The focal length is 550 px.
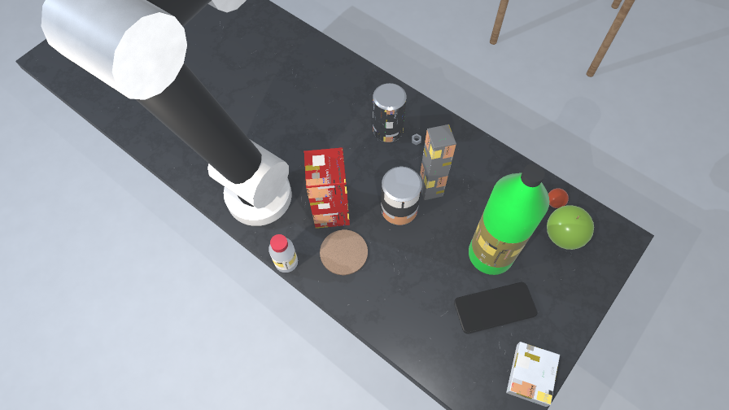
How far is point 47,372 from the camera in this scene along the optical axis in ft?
5.184

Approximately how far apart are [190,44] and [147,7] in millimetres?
781

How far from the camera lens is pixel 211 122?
771 millimetres

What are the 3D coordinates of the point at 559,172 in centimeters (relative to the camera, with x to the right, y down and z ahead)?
(66.1, -10.9, 185.5)

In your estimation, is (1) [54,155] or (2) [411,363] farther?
(1) [54,155]

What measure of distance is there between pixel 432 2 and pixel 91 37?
187.1 centimetres

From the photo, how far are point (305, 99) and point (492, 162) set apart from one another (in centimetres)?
43.4

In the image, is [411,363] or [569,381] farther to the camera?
[569,381]

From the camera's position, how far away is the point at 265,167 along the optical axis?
96.6 cm

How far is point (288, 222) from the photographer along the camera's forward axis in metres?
1.090

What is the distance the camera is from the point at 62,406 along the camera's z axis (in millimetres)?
1538

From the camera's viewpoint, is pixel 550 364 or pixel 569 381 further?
pixel 569 381

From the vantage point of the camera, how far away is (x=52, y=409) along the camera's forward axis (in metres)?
1.534

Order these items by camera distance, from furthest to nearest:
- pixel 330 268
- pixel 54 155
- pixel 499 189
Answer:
pixel 54 155 → pixel 330 268 → pixel 499 189

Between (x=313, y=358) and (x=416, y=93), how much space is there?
2.710 ft

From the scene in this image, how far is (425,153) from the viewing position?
100.1 cm

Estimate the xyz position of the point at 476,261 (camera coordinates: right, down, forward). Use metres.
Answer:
(0.210, 0.106, 1.024)

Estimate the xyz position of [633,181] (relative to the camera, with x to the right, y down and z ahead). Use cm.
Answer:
(90.3, -7.8, 183.6)

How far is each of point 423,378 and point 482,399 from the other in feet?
0.348

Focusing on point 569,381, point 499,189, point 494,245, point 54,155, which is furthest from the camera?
point 54,155

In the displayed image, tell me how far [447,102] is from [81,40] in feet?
5.131

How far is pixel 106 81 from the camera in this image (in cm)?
58.0

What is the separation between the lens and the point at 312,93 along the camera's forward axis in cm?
123.2
